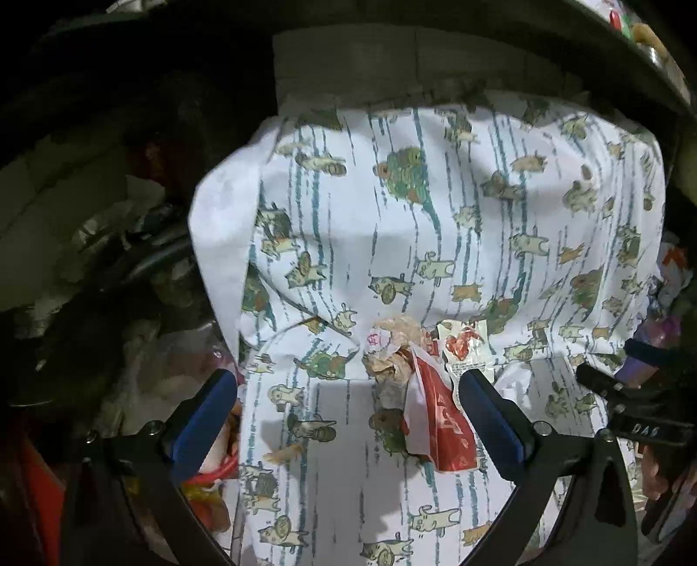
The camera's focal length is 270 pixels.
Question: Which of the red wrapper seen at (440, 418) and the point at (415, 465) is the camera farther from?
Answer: The point at (415, 465)

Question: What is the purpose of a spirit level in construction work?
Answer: A spirit level is used to check whether a surface is perfectly horizontal or vertical.

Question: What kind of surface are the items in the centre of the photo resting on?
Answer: They are resting on a white cloth printed with cartoon animals and blue stripes.

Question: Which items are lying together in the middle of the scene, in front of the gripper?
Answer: A red and white wrapper, a crumpled brownish wrapper, and a pale packet with a red design are lying together.

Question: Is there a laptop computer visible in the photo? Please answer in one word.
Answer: No

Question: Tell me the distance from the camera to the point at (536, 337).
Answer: About 320 mm

